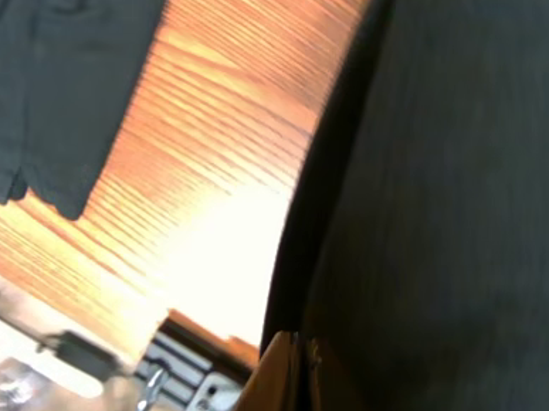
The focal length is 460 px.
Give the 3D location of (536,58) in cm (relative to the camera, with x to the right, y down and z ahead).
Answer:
(14.7, -8.2, 24.5)

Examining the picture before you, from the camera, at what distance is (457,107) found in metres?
0.257

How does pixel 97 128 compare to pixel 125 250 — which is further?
pixel 125 250

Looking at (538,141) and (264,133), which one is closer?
(538,141)

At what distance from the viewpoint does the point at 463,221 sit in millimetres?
263

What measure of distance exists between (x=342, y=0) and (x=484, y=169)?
131 millimetres

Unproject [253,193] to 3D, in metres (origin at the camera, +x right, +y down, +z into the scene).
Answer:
(-0.014, -0.009, 0.326)

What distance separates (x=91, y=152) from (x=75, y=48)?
0.071 meters

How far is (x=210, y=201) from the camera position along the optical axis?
0.336m

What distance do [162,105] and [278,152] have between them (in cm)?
8.7

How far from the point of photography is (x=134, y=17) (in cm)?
29.6

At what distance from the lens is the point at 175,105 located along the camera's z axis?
0.319 metres

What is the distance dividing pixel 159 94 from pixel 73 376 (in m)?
1.435

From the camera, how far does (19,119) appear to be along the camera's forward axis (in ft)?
1.062

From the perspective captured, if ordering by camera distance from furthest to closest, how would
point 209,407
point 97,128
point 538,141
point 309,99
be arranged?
point 209,407, point 97,128, point 309,99, point 538,141

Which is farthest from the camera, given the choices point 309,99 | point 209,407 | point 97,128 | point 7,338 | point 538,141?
point 7,338

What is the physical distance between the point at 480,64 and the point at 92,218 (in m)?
0.295

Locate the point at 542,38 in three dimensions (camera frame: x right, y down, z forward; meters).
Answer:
(0.149, -0.093, 0.242)

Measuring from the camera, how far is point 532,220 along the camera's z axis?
0.839 ft

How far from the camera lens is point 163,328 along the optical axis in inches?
14.96

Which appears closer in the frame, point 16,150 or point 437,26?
point 437,26

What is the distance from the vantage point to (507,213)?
258mm

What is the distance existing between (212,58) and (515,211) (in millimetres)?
211
